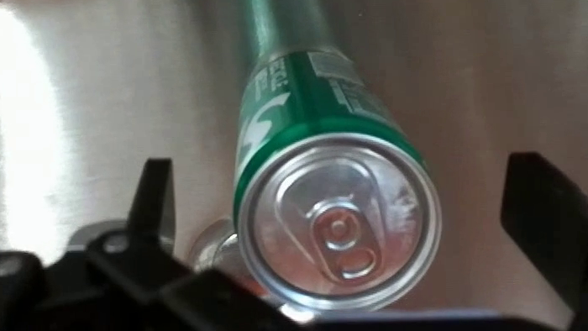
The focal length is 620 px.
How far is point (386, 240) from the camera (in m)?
0.163
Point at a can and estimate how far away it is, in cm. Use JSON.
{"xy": [335, 202], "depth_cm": 16.2}
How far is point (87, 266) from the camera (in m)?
0.114
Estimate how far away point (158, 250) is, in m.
0.115
